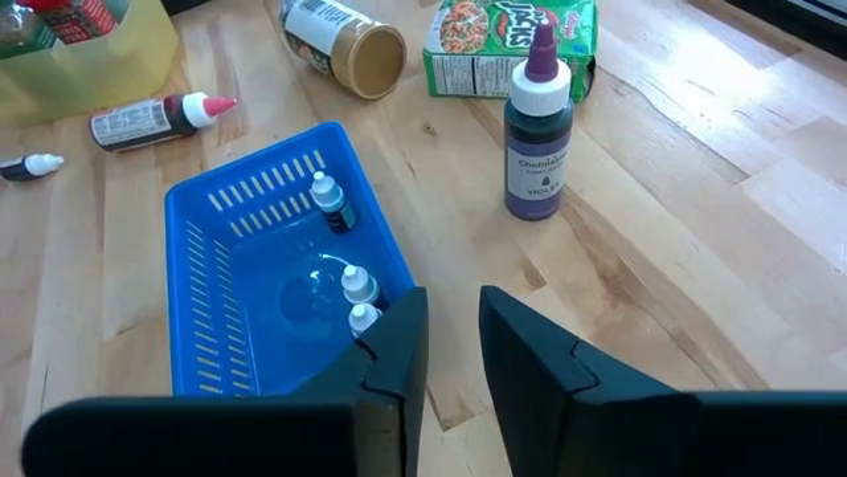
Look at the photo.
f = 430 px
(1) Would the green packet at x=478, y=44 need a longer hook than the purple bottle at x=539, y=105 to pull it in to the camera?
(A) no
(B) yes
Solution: B
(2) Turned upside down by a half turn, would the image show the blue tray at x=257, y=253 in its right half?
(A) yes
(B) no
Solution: A
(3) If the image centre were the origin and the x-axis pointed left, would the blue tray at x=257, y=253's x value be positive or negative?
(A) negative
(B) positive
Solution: B
